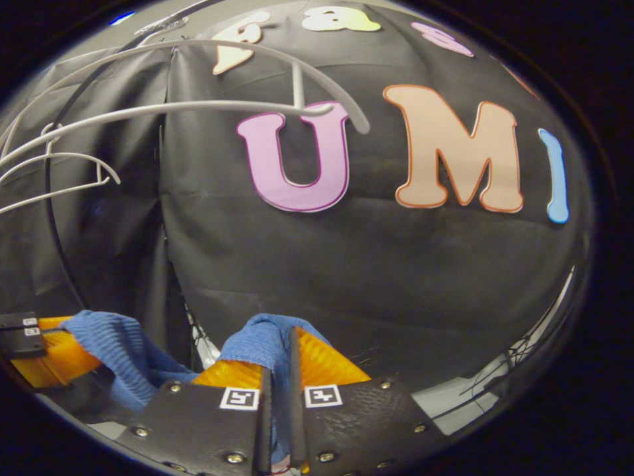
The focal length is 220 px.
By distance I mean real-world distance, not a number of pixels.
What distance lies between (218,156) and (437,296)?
69.9cm

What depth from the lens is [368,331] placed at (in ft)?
1.710

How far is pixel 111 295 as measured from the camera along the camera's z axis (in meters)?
0.370

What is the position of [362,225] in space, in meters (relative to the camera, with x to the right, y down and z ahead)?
(0.101, -0.030, 0.452)

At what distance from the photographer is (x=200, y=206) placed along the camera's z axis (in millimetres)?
542

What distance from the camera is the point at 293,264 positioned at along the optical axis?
522 mm

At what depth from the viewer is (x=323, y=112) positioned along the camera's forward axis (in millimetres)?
136

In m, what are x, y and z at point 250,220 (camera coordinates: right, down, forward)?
(-0.169, -0.052, 0.518)

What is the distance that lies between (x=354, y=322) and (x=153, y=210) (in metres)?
0.731

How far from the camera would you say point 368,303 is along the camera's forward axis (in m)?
0.497

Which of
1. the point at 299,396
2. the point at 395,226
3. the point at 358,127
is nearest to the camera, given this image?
the point at 299,396

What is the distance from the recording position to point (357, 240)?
0.465 m

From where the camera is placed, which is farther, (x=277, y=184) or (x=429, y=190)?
(x=277, y=184)

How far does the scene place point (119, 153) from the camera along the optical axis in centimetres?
36.0

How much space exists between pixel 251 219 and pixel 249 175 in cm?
12.8

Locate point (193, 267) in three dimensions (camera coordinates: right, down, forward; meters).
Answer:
(-0.416, 0.114, 0.619)

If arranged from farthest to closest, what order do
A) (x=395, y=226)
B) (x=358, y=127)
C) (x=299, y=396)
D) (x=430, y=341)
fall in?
1. (x=430, y=341)
2. (x=395, y=226)
3. (x=358, y=127)
4. (x=299, y=396)

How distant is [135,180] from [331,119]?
58.5cm

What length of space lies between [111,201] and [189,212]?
25.9 centimetres

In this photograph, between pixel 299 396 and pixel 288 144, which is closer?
pixel 299 396

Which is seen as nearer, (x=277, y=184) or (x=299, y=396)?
(x=299, y=396)

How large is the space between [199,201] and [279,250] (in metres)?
0.292

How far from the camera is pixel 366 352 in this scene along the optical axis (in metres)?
0.551
